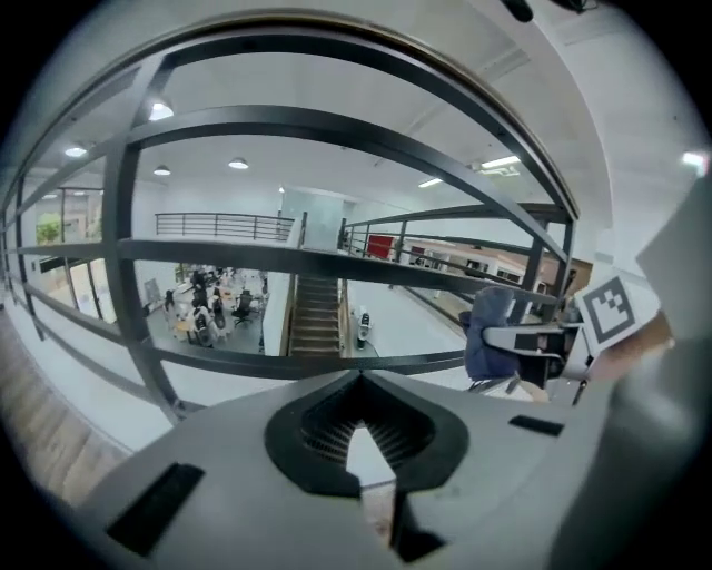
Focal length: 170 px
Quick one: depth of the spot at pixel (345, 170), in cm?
approximately 521.9 cm
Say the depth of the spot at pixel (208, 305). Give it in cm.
approximately 376.6 cm
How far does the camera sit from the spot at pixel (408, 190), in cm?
approximately 590.2 cm
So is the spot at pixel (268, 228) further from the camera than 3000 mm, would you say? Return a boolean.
true
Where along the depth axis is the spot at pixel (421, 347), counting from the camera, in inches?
approximately 47.7 in
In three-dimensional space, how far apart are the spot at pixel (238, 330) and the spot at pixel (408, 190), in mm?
approximately 7936 mm
